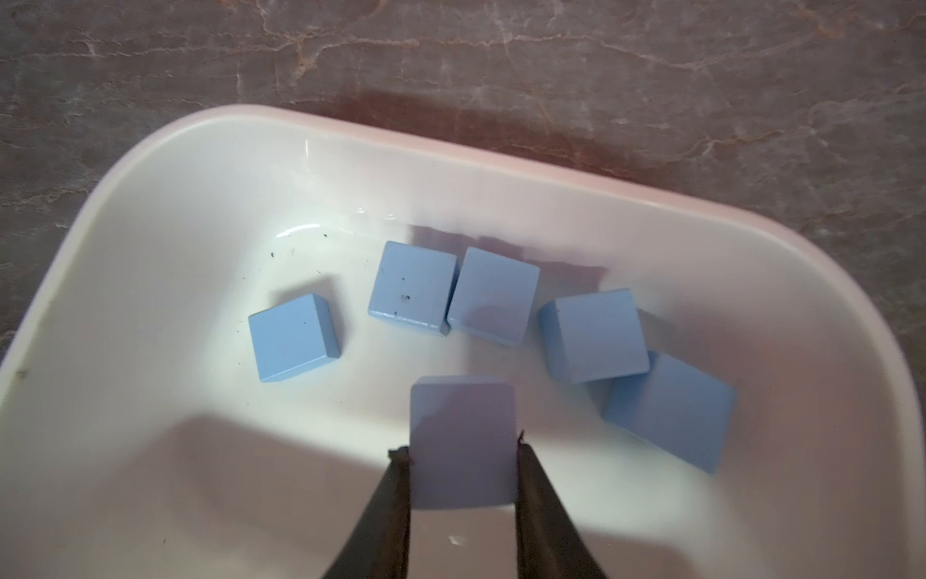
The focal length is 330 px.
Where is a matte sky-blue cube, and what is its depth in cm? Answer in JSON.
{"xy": [416, 278], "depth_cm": 12.9}
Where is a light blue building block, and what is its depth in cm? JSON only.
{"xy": [294, 340], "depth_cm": 14.0}
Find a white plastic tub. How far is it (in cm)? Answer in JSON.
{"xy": [175, 469], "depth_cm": 13.6}
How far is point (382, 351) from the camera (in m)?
0.152
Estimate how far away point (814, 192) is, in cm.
16.3
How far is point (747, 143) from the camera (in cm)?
17.0
